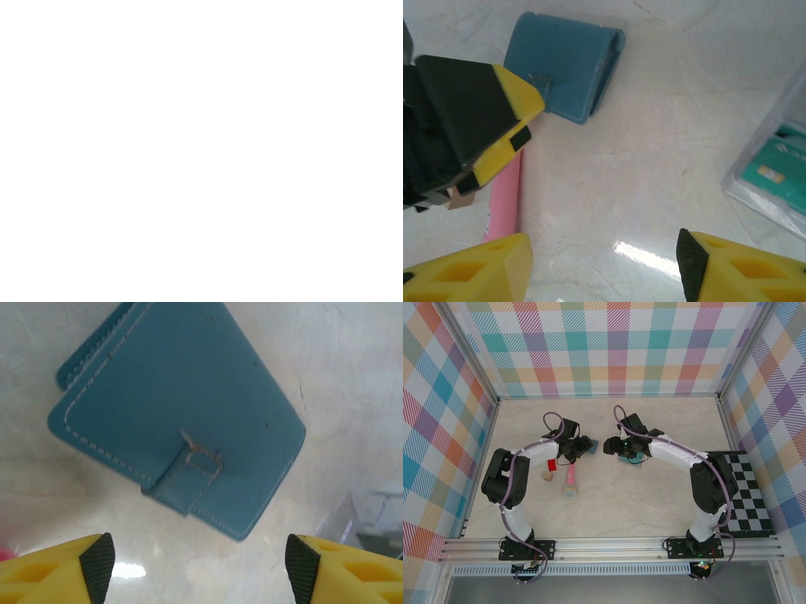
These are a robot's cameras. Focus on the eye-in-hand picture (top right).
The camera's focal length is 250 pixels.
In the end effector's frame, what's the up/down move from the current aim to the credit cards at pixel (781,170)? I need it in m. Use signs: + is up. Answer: 0.014
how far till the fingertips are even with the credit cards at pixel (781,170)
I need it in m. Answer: 0.032
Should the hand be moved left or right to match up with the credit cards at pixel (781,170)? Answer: right
